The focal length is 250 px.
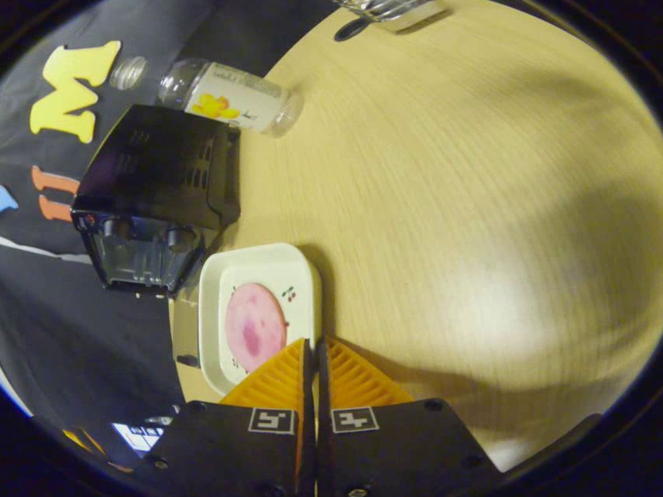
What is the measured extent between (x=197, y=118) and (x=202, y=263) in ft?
0.865

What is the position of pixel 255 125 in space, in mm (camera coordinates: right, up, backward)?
(-71, 136, -205)

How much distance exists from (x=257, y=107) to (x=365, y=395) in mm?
251

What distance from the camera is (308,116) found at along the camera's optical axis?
0.201 meters

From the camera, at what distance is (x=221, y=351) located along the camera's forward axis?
0.214 meters

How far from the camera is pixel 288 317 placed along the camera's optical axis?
0.546 feet

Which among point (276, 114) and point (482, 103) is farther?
point (276, 114)

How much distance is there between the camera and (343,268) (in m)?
0.148

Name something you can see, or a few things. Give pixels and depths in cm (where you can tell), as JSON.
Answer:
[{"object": "light wooden table", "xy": [434, 192], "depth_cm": 10.9}, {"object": "yellow flower label", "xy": [225, 102], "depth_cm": 16.7}, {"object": "oven", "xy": [155, 192], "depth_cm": 21.2}, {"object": "white square plate", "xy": [299, 269]}]

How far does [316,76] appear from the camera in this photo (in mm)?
204

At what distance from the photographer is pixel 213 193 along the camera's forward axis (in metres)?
0.264

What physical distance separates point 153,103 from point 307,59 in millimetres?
364

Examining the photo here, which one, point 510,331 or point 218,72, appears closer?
point 510,331

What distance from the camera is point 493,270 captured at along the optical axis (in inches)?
3.34

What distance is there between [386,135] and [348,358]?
145mm

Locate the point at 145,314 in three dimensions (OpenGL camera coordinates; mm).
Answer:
(-950, -400, -973)

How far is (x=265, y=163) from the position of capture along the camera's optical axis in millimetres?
255

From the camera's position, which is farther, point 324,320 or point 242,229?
point 242,229
